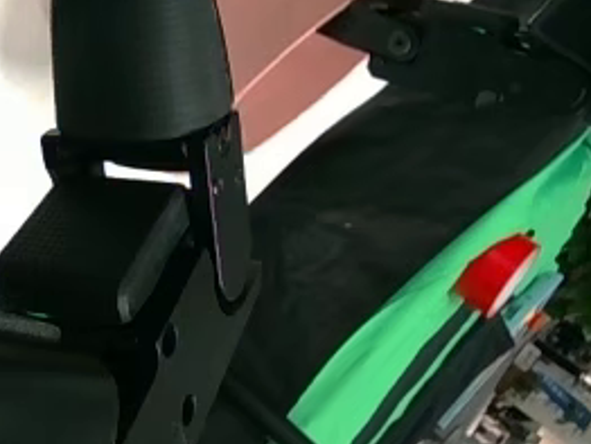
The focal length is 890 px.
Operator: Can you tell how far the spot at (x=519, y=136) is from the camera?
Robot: 988 mm.
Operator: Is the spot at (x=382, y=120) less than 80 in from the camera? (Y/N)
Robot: Y.
